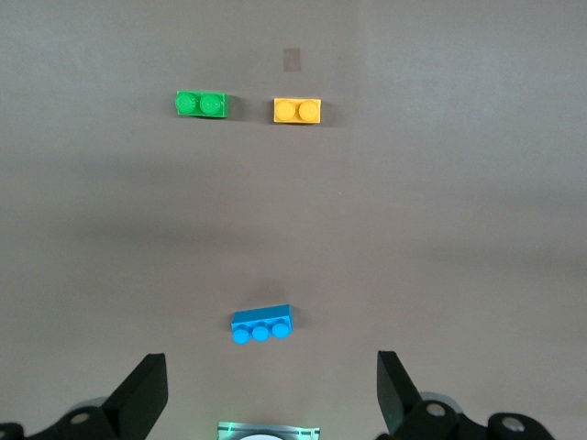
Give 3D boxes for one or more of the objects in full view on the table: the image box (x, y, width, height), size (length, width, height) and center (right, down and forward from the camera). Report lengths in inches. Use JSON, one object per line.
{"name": "yellow toy brick", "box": [273, 97, 48, 27], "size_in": [2.3, 1.3, 2.0], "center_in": [0.2, -5.9, 19.3]}
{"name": "green toy brick", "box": [175, 90, 54, 28], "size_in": [2.6, 1.3, 1.9], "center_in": [-4.8, -6.2, 19.3]}
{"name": "blue toy brick", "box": [231, 304, 63, 41], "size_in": [3.8, 1.4, 2.1], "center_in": [-2.0, 6.5, 22.8]}

